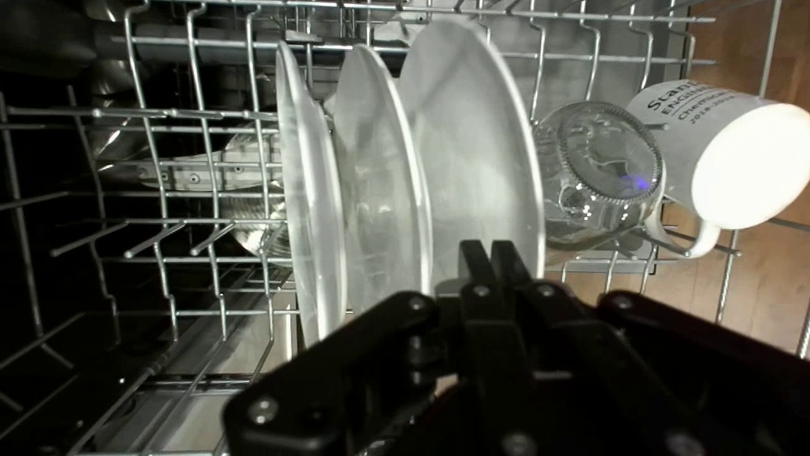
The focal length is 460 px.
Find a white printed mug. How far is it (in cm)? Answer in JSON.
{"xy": [732, 135], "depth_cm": 27.3}
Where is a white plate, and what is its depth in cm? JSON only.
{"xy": [307, 157], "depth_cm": 18.8}
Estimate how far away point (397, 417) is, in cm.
11.4
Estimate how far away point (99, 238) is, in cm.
36.3
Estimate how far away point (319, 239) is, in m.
0.19
